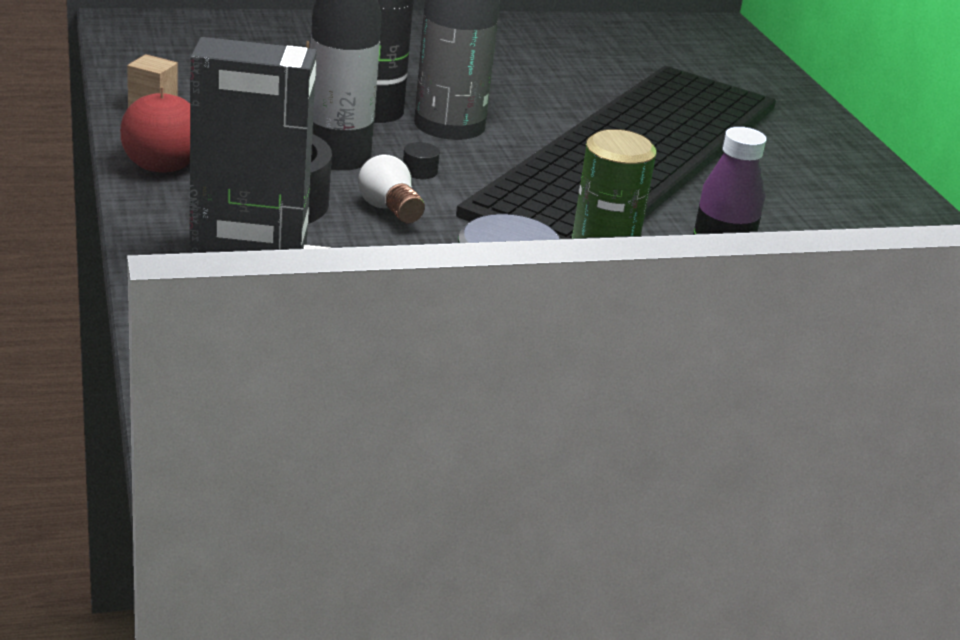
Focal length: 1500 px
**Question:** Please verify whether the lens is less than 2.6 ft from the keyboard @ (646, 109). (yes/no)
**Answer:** No.

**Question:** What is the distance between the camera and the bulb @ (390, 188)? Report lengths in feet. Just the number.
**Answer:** 4.1

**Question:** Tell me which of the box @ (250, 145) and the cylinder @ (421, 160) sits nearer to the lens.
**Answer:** box

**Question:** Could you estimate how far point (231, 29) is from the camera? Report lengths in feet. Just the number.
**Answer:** 5.3

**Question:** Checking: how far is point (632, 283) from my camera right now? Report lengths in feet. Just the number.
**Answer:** 2.2

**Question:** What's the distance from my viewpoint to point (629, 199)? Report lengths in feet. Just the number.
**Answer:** 3.7

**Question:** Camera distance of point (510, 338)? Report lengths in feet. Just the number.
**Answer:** 2.2

